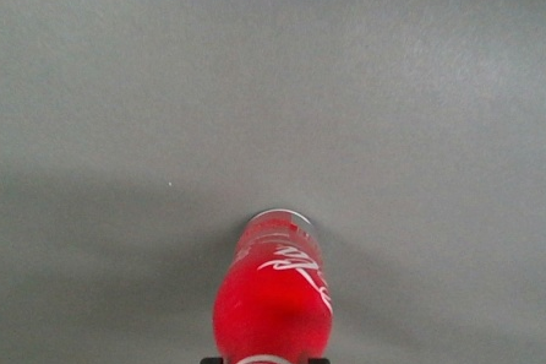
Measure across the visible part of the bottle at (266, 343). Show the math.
Physical span ≈ 4.0 cm
Opposite edges: (216, 343), (327, 343)
Span in the image = 327 − 216 = 111 px
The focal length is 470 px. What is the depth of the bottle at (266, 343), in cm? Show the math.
Depth = focal length × physical span ÷ span in the image = 470 × 4.0 ÷ 111 = 16.9 cm
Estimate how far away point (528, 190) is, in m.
0.311
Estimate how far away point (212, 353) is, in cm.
33.0
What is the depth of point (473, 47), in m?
0.290
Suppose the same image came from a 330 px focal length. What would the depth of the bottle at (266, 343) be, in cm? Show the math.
Depth = focal length × physical span ÷ span in the image = 330 × 4.0 ÷ 111 = 11.9 cm
